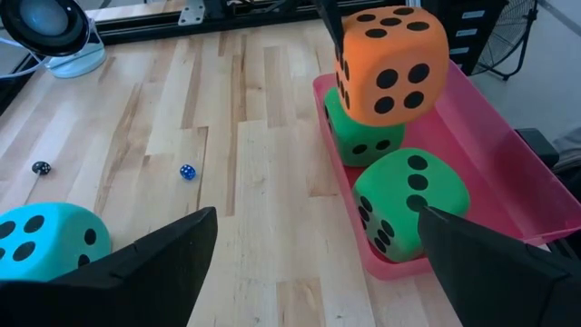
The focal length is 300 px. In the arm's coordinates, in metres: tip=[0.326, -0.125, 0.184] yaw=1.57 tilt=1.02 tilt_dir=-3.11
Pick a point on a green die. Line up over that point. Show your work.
Green die: at (364, 137)
Spot straight below the gripper: (318, 322)
Error right in the image ≈ 0.059 m
Error up in the image ≈ 0.169 m
Image right, in the arm's axes = (cos(yaw), sin(yaw)) = (cos(1.57), sin(1.57)) = (0.001, 1.000)
Image up, in the arm's axes = (-sin(yaw), cos(yaw)) = (-1.000, 0.001)
Move = error right · image right + error up · image up = 0.059 · (0.001, 1.000) + 0.169 · (-1.000, 0.001) = (-0.169, 0.059) m
New position = tip + move = (0.326, -0.125) + (-0.169, 0.059) = (0.157, -0.066) m
Distance to move = √((-0.169)² + 0.059²) = 0.179 m
Lined up before the move (within 0.02 m)? 0.179 ≥ 0.02, so no
